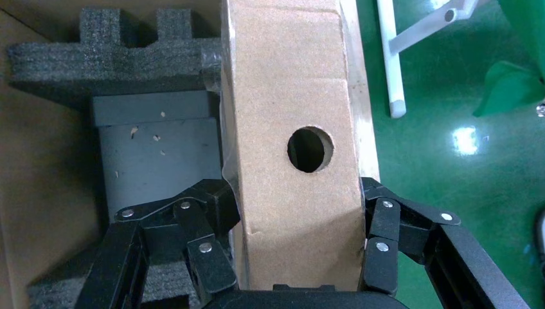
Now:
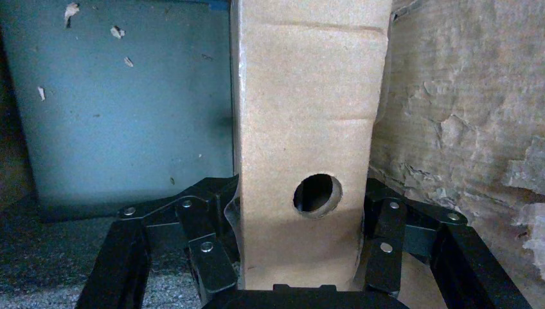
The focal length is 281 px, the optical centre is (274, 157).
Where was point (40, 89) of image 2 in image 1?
[116, 172]
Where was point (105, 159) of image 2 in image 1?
hidden
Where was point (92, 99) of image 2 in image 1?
[142, 175]
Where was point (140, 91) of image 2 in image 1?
[168, 168]
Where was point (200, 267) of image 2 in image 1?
on the gripper
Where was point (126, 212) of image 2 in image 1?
on the gripper
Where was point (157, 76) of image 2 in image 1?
[177, 159]
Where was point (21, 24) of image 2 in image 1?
[110, 140]
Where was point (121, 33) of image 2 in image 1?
[158, 138]
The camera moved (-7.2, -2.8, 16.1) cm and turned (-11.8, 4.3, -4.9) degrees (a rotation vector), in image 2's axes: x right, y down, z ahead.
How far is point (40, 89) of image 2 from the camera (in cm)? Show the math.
In image 1: (116, 172)
Lens distortion: small
With the camera's turn undone = (116, 172) rotated by (11.8, -4.3, 4.9) degrees = (86, 98)
Disparity in x = 86 - 40 = 46 px
Pixels from centre = 86 - 274 = -188 px
Depth = (focal length * move right - pixels from centre * move ahead) / disparity = (281 * (-7.2) - (-188) * 16.1) / 46 = (-2023.2 - (-3026.8)) / 46 = 1003.6 / 46 = 21.8 cm
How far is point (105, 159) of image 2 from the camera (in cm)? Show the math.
In image 1: hidden, so can't triangulate
Estimated depth ≈ 24.3 cm
